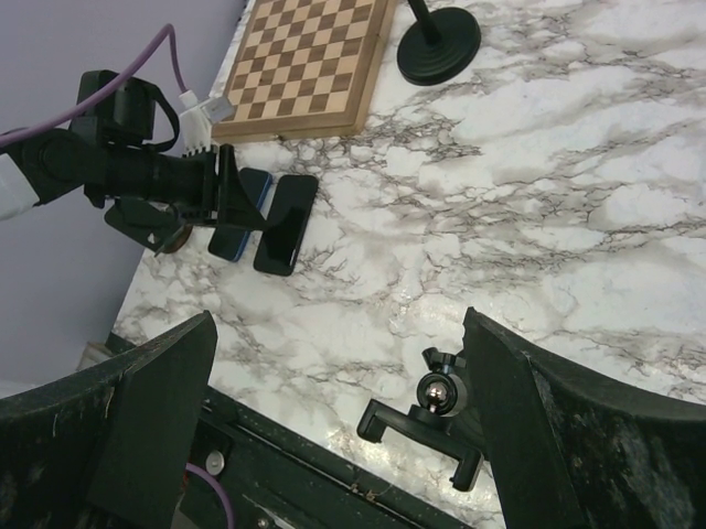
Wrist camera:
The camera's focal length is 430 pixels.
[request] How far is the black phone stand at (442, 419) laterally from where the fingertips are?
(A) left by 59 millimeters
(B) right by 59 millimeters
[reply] B
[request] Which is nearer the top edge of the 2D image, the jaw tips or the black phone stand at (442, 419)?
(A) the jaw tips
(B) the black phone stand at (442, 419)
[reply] A
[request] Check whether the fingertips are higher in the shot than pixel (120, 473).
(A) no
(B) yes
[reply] B
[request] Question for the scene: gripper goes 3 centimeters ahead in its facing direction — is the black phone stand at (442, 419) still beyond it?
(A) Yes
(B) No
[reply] B
